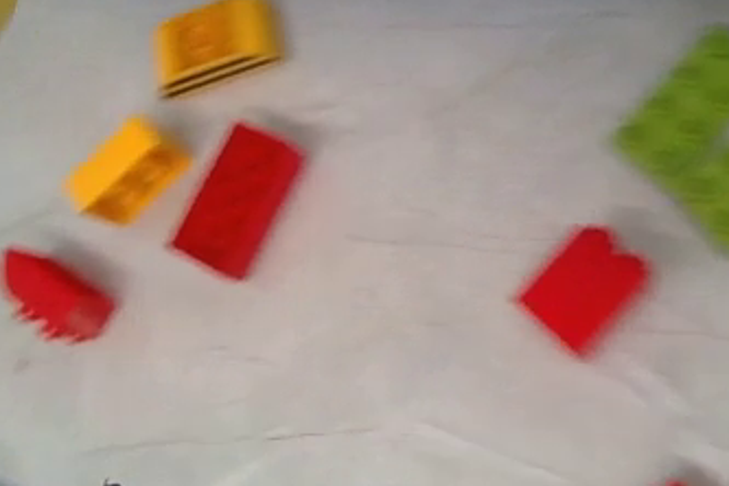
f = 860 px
Q1. If I nudge the green brick seen at <723, 75> away from the red curved lego seen at <73, 309>, which way does it travel in the photo, right or left?
A1. right

Q2. With x increasing to the right across the image, is the x-coordinate of the red curved lego seen at <73, 309> greater than that of the green brick seen at <723, 75>?
A2. no

Q3. If a level laser beam moves downward across the image from its top, which of the green brick seen at <723, 75> or the red curved lego seen at <73, 309> does it cross first?
A3. the green brick

